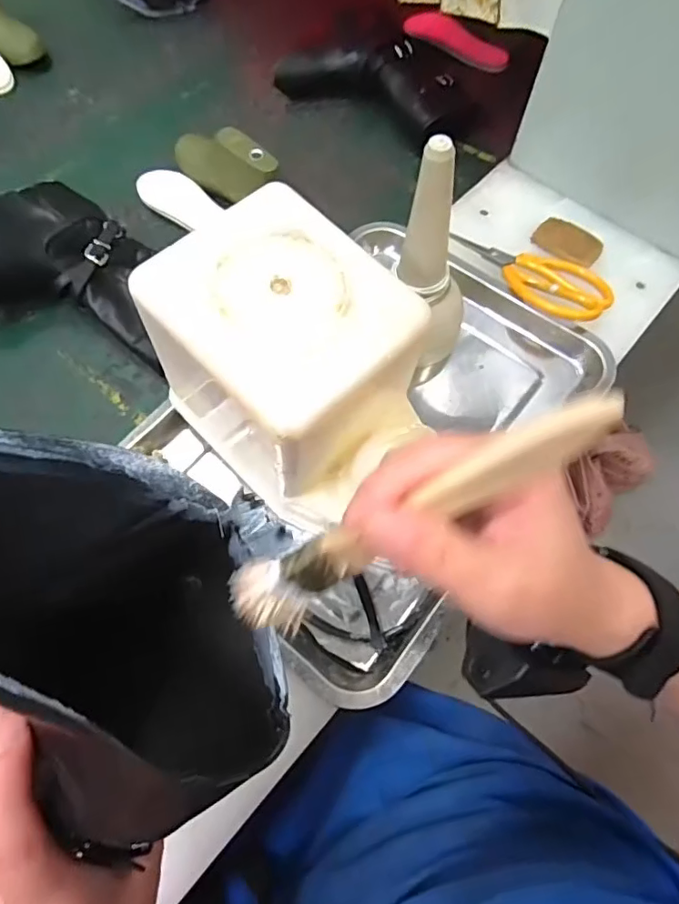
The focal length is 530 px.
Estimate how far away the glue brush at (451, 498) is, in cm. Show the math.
Edge pixels: (238, 616), (623, 413)
Actual size across the view ≈ 14.6 cm
Size in the image = √((623 − 238)² + (616 − 413)²) = 435 px
Distance = focal length × actual size / size in the image = 530 × 14.6 / 435 = 17.8 cm
